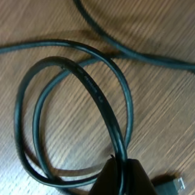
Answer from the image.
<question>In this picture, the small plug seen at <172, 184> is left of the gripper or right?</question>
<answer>The lateral correction needed for the small plug seen at <172, 184> is to the right.</answer>
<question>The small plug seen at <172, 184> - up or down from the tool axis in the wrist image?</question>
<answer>In the gripper's camera frame, the direction toward the small plug seen at <172, 184> is down.</answer>
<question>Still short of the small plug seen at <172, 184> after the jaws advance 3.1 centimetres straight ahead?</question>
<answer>yes</answer>
